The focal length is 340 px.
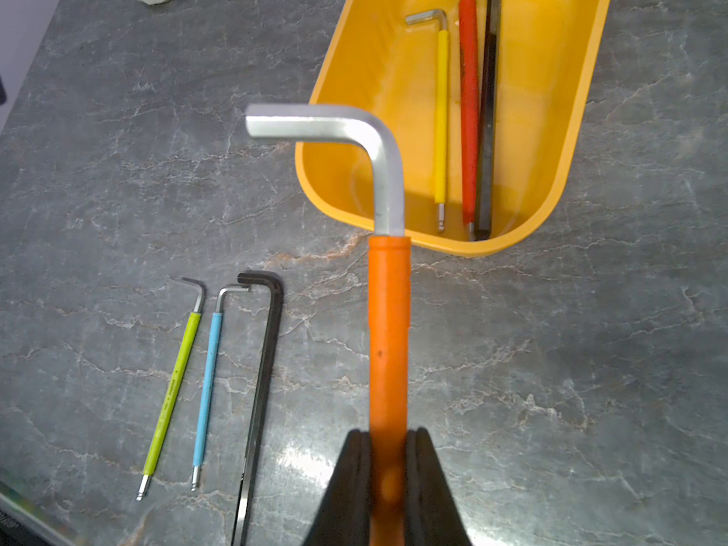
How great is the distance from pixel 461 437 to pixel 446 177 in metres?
0.171

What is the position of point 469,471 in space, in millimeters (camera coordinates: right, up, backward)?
(68, -119, -218)

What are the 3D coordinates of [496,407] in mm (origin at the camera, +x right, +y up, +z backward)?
(87, -82, -220)

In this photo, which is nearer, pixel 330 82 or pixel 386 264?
pixel 386 264

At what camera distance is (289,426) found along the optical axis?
0.258m

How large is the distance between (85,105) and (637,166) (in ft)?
1.796

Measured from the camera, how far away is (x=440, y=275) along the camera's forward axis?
24.5 centimetres

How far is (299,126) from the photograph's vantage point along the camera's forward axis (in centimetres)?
8.1

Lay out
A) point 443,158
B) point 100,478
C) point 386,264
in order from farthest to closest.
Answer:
point 100,478, point 443,158, point 386,264

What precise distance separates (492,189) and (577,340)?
10.8cm

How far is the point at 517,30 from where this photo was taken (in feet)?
0.844

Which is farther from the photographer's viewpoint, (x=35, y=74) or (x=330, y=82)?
(x=35, y=74)

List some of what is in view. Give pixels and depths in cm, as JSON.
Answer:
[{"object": "desk", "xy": [629, 384], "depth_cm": 20.1}, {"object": "orange hex key", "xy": [388, 332], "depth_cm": 8.4}, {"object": "storage box", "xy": [571, 122], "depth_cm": 17.3}]

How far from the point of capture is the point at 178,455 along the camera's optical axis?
0.923ft

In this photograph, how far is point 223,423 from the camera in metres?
0.275

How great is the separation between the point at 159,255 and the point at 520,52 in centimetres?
35.1

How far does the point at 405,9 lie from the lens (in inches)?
11.27

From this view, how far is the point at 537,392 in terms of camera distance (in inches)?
8.44
